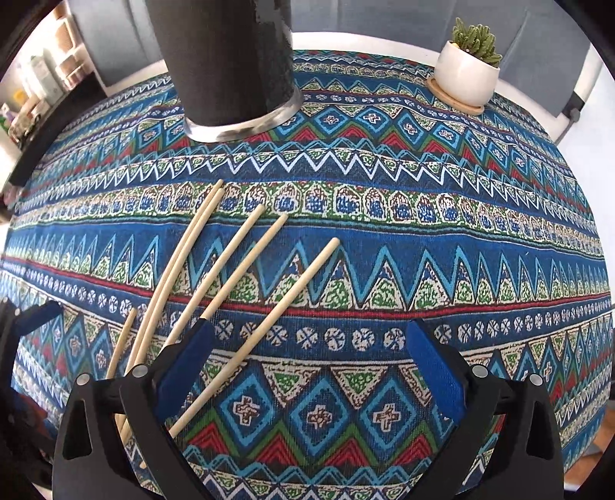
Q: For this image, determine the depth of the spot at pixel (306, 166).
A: 0.152 meters
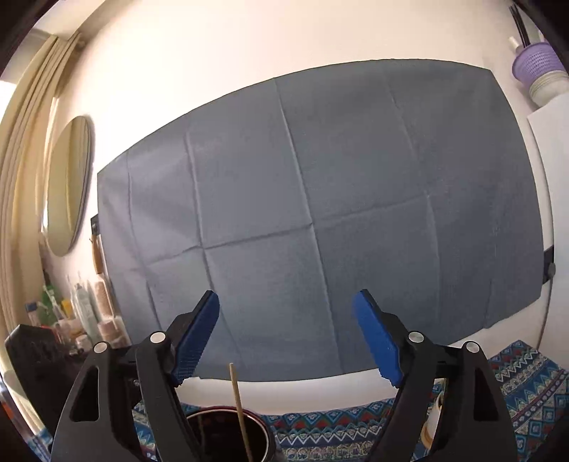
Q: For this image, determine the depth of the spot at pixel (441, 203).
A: 0.307 meters
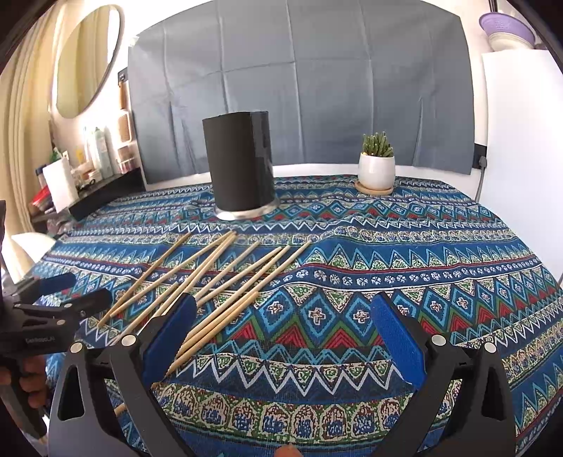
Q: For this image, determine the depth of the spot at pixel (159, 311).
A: 0.173 meters
